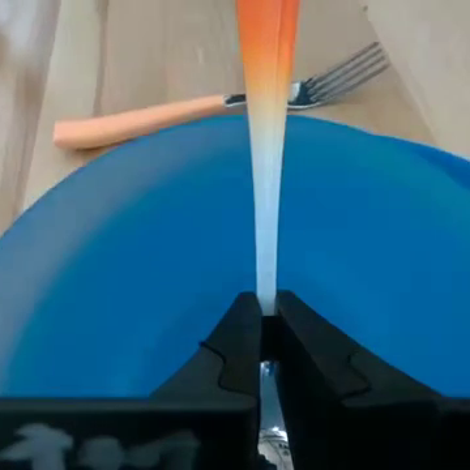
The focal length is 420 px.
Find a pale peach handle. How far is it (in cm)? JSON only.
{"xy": [93, 132], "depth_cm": 26.7}
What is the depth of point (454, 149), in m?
0.211
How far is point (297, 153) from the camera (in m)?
0.147
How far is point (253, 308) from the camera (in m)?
0.092
